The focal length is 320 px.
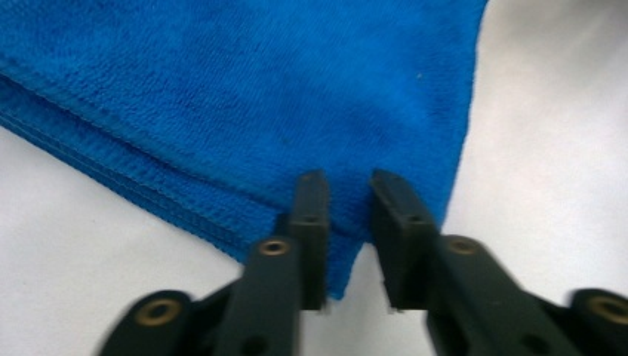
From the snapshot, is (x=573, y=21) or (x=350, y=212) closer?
(x=350, y=212)

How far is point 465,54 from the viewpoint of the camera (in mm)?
127

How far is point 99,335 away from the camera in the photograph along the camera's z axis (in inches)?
3.82

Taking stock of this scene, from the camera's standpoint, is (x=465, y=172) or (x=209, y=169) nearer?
(x=209, y=169)

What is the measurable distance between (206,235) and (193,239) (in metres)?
0.016

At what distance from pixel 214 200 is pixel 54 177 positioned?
65mm

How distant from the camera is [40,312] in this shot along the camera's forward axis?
0.317 ft

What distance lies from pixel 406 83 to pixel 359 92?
2.1cm

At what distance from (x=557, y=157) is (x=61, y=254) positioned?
19.8cm

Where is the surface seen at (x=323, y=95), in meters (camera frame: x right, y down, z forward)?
(0.003, -0.029, 0.111)

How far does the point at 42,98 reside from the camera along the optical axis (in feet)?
0.308

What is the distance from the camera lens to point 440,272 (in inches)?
2.51

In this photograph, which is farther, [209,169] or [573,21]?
[573,21]

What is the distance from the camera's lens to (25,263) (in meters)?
0.100

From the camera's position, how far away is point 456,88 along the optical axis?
12.0 cm

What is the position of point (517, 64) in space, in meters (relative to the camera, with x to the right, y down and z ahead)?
(0.101, -0.057, 0.159)

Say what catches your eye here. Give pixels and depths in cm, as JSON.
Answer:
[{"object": "cloth", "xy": [259, 97], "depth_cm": 10.6}]

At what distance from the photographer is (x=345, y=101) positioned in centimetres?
11.1
